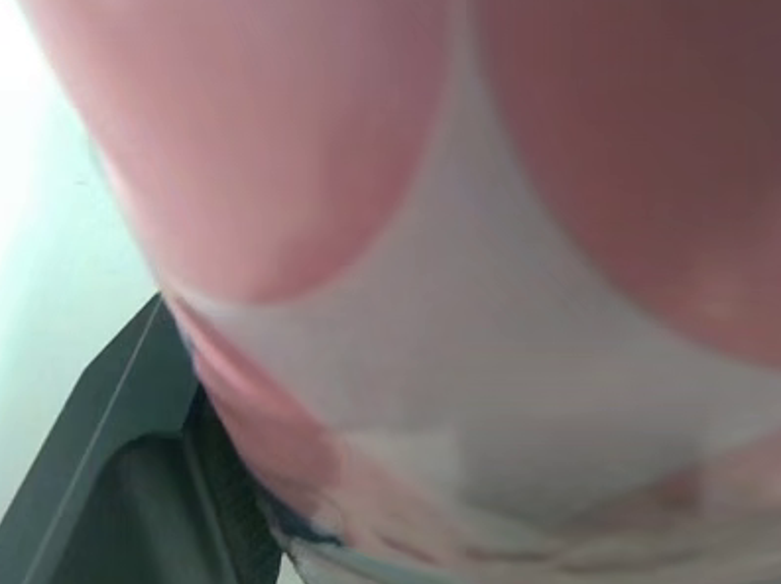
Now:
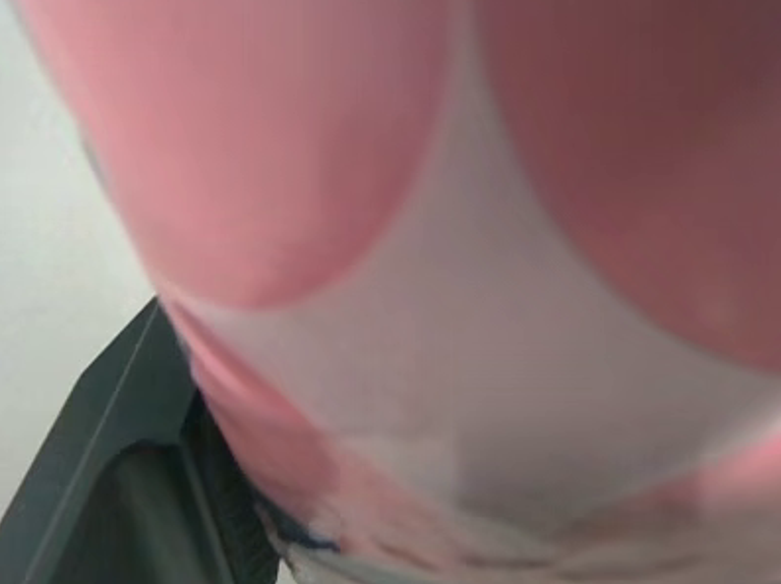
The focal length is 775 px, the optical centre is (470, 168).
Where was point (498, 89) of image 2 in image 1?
moved
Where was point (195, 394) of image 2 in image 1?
on the gripper
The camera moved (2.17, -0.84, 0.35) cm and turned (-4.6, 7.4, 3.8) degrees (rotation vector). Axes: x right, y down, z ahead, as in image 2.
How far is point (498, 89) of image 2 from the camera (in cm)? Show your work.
Match in image 1: it moved, so can't triangulate
Estimated depth ≈ 4.8 cm
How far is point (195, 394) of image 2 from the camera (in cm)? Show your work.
Match in image 1: it moves with the camera, so can't triangulate
Estimated depth ≈ 6.4 cm
